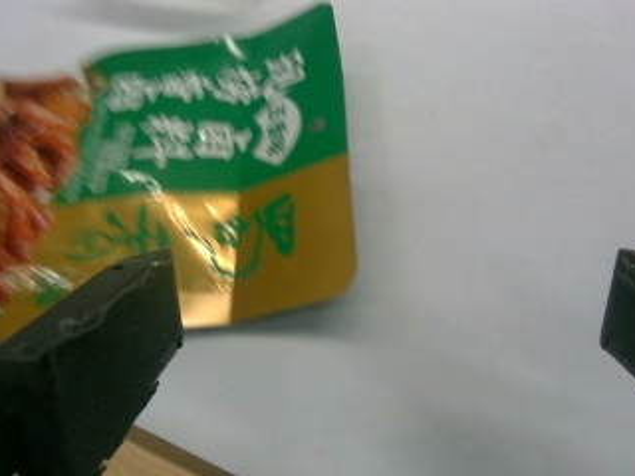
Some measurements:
The pouch at (179, 189): less than 0.1m from camera? True or false?
=> False
Say the depth of pixel (193, 296). In m, please. Roughly is fine. Digits only.
=> 0.17
Need to know if pixel (60, 197) is further from the camera than pixel (358, 78). True or false?
=> False
Depth reading at pixel (360, 74)? In m, please. Roughly is fine. Digits only.
=> 0.24
